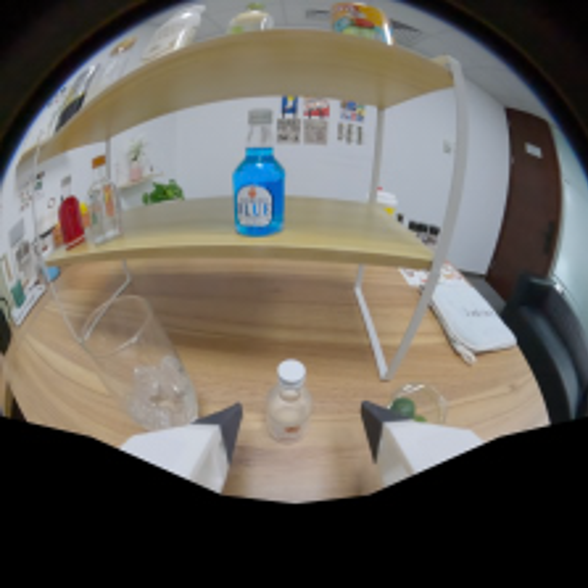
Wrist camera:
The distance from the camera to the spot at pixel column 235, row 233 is 17.8 cm.
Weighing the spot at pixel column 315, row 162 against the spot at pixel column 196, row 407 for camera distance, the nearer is the spot at pixel column 196, row 407.
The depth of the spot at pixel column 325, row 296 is 38.9 cm.
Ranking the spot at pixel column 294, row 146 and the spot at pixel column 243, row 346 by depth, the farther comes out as the spot at pixel column 294, row 146.
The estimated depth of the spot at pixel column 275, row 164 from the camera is 14.9 cm.
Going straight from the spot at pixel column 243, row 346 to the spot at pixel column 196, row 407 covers 11.6 cm.
